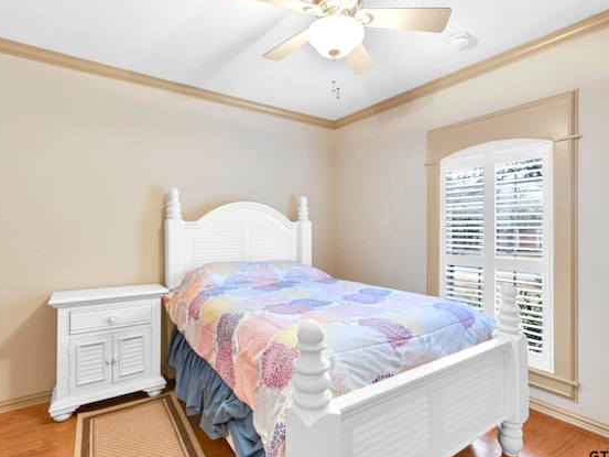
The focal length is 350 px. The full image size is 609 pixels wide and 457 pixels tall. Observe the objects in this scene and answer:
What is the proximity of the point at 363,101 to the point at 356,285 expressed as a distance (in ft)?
5.90

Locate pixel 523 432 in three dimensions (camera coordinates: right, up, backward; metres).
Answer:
(1.28, -1.20, -2.09)

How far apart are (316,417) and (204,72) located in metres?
2.56

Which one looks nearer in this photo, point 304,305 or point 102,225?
point 304,305

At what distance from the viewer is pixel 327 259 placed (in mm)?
3903

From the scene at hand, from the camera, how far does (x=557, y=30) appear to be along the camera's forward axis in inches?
85.3

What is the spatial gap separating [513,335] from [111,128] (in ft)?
9.69

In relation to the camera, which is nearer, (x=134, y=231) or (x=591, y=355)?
(x=591, y=355)

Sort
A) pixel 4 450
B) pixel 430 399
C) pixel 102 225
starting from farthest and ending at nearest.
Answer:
pixel 102 225, pixel 4 450, pixel 430 399

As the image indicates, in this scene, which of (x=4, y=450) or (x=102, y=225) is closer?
(x=4, y=450)

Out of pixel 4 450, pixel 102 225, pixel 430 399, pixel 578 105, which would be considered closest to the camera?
pixel 430 399

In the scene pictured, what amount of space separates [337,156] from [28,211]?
2888 mm

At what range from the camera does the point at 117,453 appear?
1790 millimetres

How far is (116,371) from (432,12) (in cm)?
273

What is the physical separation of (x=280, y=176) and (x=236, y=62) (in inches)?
48.7

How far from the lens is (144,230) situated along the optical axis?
2.72 metres

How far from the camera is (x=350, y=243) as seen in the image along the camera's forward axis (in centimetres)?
375

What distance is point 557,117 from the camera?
222 centimetres

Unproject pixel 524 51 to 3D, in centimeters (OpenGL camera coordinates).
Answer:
(145, 117, -234)

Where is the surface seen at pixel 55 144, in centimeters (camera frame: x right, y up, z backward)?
(-175, 59, -236)

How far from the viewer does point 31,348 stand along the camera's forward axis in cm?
229

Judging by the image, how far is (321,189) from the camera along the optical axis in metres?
3.84

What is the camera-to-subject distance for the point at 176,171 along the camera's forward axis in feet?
9.44
